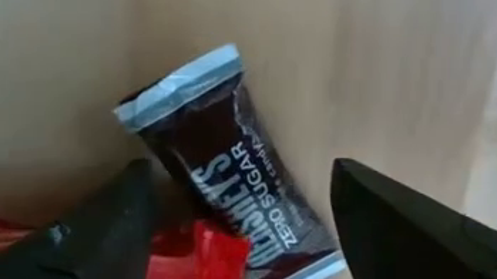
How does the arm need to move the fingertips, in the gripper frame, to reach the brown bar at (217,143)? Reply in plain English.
Estimate: 0.9 cm to the left, 1.1 cm up and 0.0 cm back.
